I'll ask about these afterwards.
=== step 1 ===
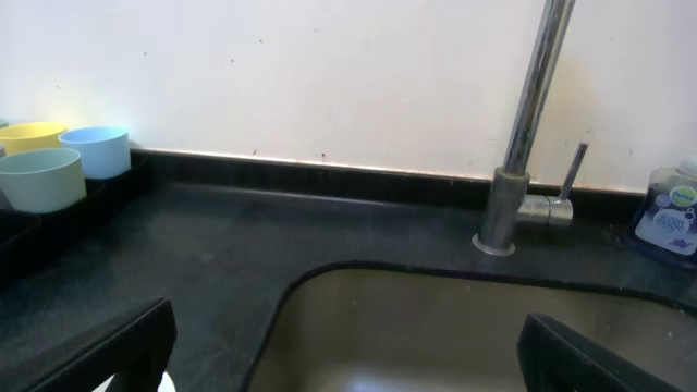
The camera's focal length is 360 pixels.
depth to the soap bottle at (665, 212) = 39.8 cm
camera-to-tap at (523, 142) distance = 35.8 cm
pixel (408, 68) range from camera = 43.4 cm
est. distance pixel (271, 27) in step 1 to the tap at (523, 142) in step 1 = 31.7 cm
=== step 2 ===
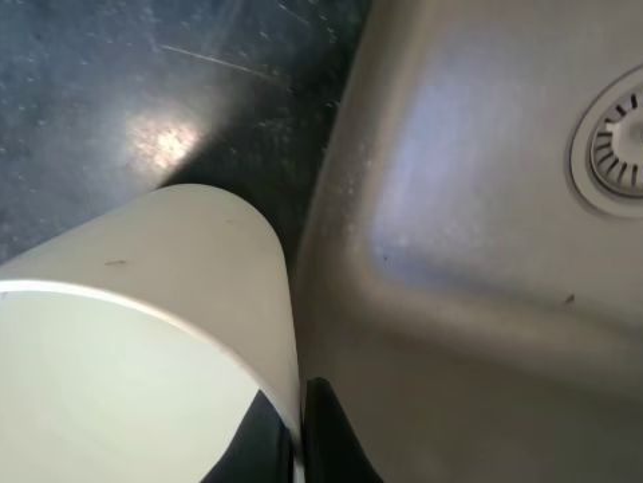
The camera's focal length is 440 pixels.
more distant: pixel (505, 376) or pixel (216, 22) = Pixel (505, 376)
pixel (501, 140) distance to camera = 12.9 cm
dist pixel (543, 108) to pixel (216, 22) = 9.3 cm
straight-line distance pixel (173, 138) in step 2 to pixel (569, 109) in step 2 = 11.4 cm
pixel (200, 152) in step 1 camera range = 51.6 cm
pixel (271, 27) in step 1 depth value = 43.1 cm
